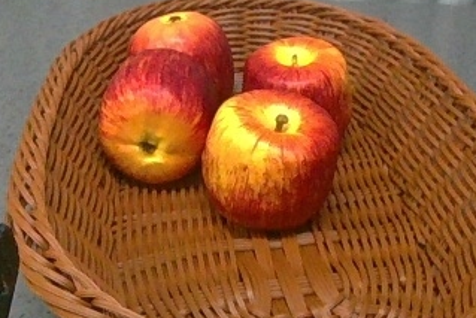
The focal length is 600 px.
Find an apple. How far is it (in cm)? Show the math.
Location: (272, 148)
Opposite edges: (254, 227), (285, 92)
Span in the image = sqrt((285 - 254)^2 + (227 - 92)^2) = 139 px
Physical span: about 7.0 cm
Depth = focal length * physical span / span in the image = 600 * 7.0 / 139 = 30.2 cm
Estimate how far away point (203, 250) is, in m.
0.297
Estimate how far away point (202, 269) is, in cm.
28.4
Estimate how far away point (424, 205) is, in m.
0.314
